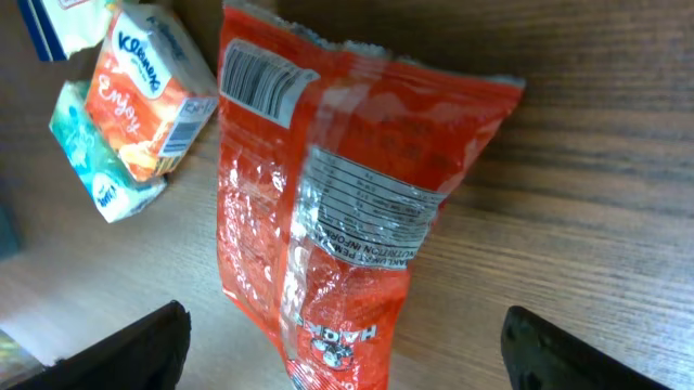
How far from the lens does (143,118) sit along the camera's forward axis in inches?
6.72

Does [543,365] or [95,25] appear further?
[95,25]

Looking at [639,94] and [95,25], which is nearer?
[639,94]

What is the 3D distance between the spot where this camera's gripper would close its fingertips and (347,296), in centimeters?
2.4

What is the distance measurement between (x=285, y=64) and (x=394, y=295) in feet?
0.29

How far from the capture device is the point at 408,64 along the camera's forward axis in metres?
0.11

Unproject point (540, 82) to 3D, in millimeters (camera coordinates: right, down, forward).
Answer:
(58, -33, 104)

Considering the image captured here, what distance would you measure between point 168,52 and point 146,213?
13.5cm

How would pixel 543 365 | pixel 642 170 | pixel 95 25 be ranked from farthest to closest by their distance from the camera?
pixel 95 25
pixel 642 170
pixel 543 365

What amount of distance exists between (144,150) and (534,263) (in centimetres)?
18.4

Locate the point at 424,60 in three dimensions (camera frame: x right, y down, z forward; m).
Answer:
(0.027, -0.046, 0.119)

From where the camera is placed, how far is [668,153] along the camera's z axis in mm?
93

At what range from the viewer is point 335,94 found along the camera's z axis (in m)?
0.11

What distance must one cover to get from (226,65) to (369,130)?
0.216 ft

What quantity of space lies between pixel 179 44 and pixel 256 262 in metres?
0.10

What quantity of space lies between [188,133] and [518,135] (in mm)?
150

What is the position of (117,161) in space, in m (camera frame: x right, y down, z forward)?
(-0.129, -0.019, 0.199)

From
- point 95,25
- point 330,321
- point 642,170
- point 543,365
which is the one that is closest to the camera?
point 543,365

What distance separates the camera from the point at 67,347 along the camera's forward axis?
18.20 inches

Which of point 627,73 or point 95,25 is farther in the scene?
point 95,25

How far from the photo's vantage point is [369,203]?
0.10 m

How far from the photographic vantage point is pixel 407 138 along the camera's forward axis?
97mm

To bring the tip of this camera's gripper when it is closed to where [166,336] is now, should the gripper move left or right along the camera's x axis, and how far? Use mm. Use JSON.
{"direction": "left", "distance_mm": 42}

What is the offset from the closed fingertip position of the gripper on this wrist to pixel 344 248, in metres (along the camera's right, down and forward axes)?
(0.000, -0.018, 0.015)

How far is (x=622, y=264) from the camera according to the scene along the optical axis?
107 mm

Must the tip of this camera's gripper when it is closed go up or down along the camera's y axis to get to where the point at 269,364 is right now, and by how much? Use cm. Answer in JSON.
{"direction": "down", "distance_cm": 7.4}

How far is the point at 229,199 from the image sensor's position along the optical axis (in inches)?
5.68
